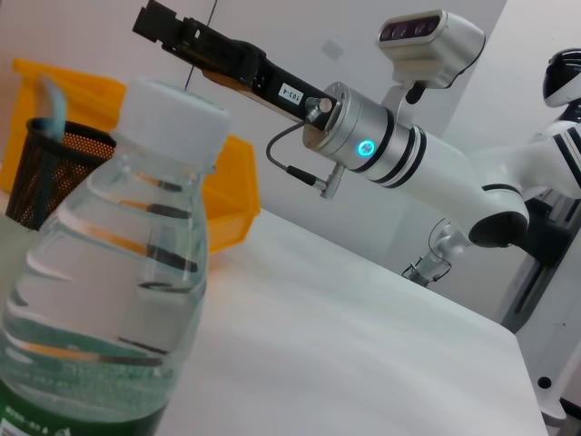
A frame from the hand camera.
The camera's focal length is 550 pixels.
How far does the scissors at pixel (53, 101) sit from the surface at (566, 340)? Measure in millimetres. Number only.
1850

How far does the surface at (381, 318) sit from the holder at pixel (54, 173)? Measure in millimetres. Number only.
376

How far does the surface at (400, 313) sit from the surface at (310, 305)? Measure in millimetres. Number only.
139

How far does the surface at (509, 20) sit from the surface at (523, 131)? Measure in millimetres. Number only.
427

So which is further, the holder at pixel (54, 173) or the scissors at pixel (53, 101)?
scissors

